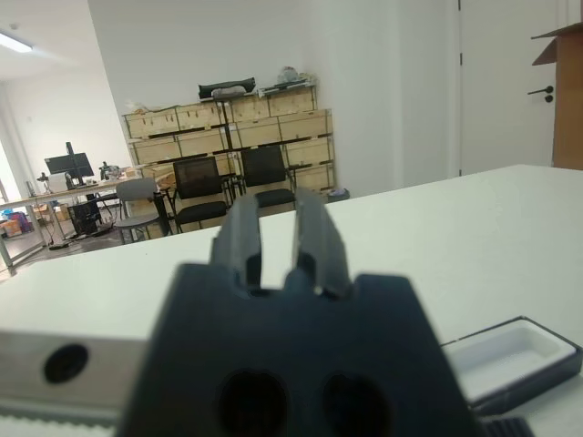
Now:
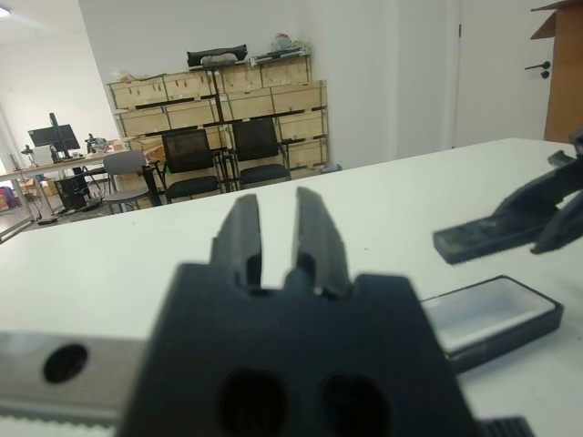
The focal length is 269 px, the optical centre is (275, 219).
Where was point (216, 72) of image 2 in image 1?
[225, 103]
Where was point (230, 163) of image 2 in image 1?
[239, 188]
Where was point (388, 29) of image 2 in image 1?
[390, 60]
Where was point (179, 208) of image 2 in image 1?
[190, 236]
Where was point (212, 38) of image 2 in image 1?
[222, 72]
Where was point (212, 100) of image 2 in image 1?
[222, 129]
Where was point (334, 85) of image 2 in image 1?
[339, 113]
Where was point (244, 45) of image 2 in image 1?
[252, 78]
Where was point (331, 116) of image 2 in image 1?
[336, 143]
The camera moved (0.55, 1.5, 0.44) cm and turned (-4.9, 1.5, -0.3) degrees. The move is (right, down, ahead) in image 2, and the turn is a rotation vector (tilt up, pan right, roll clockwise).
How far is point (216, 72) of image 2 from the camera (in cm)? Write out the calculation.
Match in image 1: (225, 103)
Lens distortion: small
Without the rotation = (225, 103) rotated by (4.9, -1.5, 0.3) degrees = (216, 74)
Shift in y = 74 - 72 = 2 px, too small to triangulate
Depth ~ 272.6 cm
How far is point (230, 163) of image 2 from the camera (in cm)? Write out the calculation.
Match in image 1: (239, 188)
Lens distortion: small
Without the rotation = (239, 188) rotated by (4.9, -1.5, 0.3) degrees = (231, 164)
Shift in x = 231 - 230 = 1 px, too small to triangulate
Depth ~ 285.2 cm
